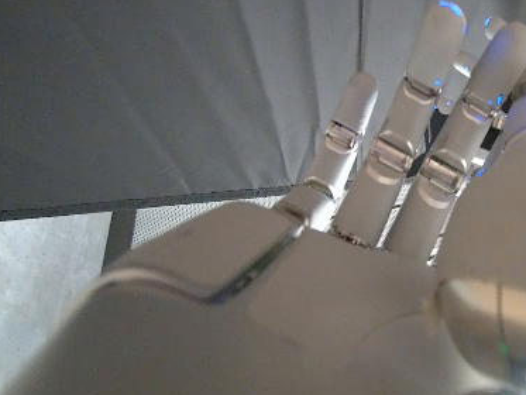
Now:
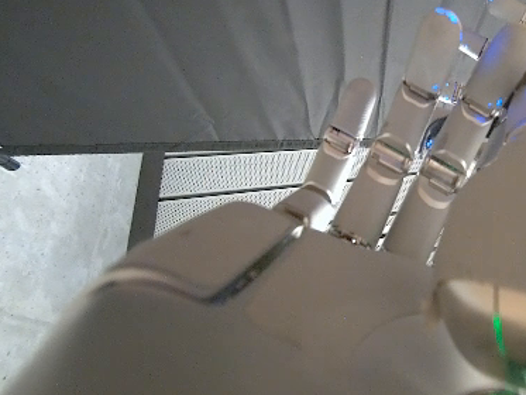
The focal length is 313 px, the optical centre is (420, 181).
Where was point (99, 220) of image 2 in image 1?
[62, 281]
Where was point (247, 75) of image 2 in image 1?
[218, 128]
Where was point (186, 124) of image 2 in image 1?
[155, 179]
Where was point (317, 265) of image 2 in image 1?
on the gripper
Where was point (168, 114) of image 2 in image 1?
[135, 171]
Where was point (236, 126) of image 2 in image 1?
[208, 177]
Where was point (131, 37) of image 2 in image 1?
[93, 98]
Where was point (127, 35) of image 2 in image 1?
[88, 97]
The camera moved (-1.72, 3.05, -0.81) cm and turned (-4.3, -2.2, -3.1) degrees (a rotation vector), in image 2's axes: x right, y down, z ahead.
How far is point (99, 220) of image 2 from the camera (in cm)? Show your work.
Same point in image 1: (62, 281)
Lens distortion: small, but non-square pixels can throw off triangulation
Depth by eye ≈ 104.9 cm
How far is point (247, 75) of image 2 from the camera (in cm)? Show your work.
Same point in image 1: (218, 128)
Lens distortion: small, but non-square pixels can throw off triangulation
Depth by eye ≈ 60.0 cm
